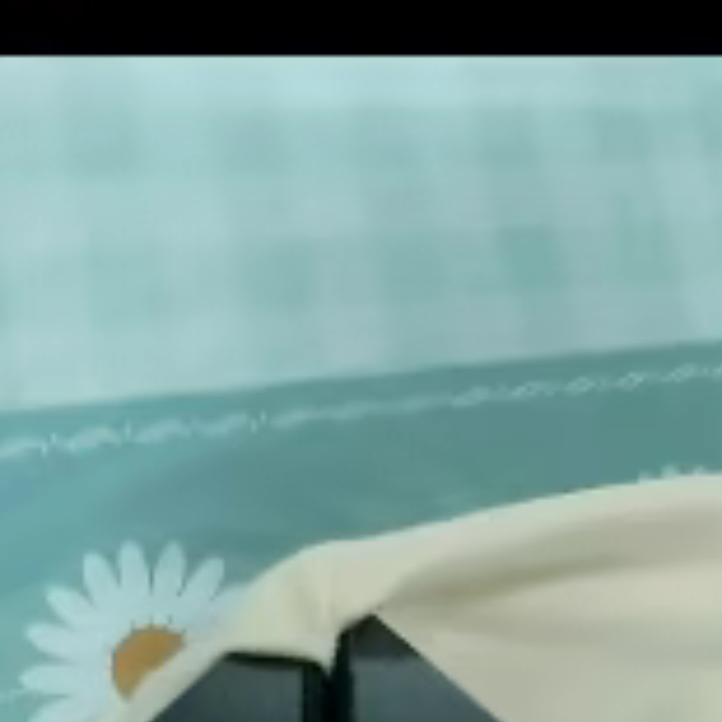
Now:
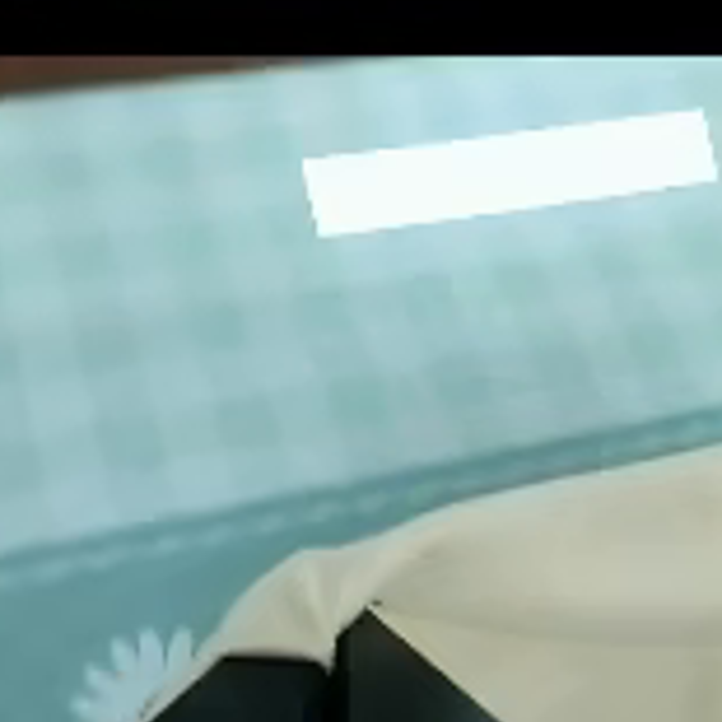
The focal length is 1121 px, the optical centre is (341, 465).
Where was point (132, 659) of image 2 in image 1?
[110, 582]
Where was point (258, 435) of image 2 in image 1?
[284, 301]
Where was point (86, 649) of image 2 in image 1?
[50, 564]
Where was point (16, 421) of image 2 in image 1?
out of view
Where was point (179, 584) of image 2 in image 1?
[172, 490]
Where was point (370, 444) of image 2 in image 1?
[417, 331]
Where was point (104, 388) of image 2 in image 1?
[92, 210]
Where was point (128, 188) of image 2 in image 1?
out of view
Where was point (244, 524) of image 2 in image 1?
[258, 418]
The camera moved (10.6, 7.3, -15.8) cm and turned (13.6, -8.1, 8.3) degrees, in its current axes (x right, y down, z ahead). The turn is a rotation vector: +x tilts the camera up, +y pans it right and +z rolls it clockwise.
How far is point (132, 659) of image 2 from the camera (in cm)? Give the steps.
Same point in image 1: (110, 582)
Lens distortion: small
With the camera's turn undone = (110, 582) rotated by (-13.6, 8.1, -8.3) degrees = (303, 881)
Disparity in y = 881 − 659 = 222 px
Pixels from centre = 881 − 465 = 416 px
Depth = (focal length × move down − pixels from centre × move ahead) / disparity = (1121 × 7.3 − 416 × (-15.8)) / 222 = (8183.3 − (-6572.8)) / 222 = 14756.1 / 222 = 66.5 cm
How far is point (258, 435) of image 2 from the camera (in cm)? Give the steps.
Same point in image 1: (284, 301)
Lens distortion: small
With the camera's turn undone = (284, 301) rotated by (-13.6, 8.1, -8.3) degrees = (439, 566)
Disparity in x = 439 − 258 = 181 px
Pixels from centre = 439 − 341 = 98 px
Depth = (focal length × move right − pixels from centre × move ahead) / disparity = (1121 × 10.6 − 98 × (-15.8)) / 181 = (11882.6 − (-1548.4)) / 181 = 13431 / 181 = 74.2 cm
